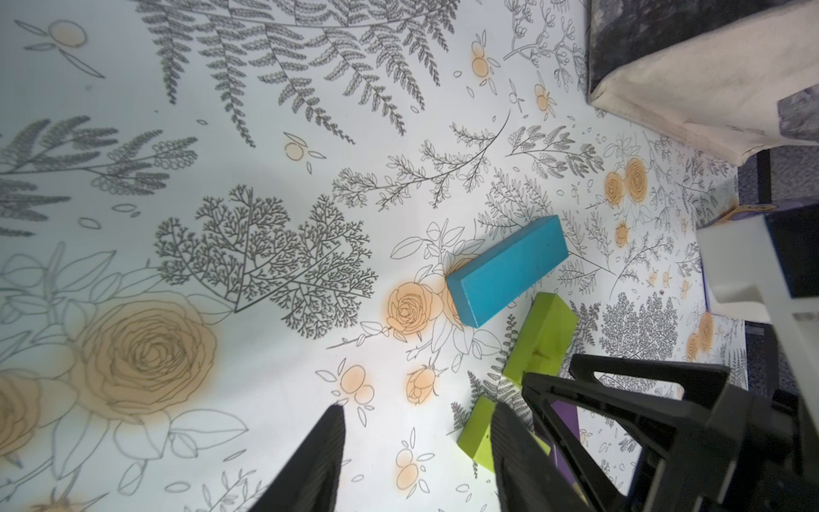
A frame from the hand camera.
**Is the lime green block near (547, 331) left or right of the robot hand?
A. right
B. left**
A

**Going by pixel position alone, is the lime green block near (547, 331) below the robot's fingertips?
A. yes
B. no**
B

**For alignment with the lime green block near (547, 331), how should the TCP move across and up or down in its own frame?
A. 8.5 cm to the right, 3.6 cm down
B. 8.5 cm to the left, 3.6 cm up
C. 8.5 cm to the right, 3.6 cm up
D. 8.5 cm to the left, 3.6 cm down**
A

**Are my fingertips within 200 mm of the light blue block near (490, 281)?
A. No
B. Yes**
B

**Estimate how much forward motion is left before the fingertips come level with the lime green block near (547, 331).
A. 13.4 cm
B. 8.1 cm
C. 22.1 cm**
B

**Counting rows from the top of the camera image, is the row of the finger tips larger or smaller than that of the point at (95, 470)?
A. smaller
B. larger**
A

